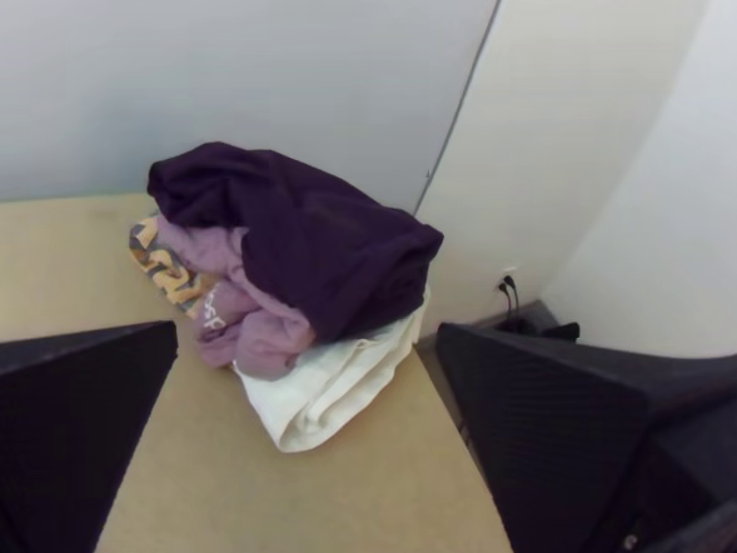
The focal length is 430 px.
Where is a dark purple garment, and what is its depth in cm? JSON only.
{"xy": [339, 250], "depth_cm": 31.8}
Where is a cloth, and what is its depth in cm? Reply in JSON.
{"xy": [253, 332], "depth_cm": 33.1}
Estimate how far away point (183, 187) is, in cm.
36.5
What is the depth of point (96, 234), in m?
0.472
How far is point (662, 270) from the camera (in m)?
1.148
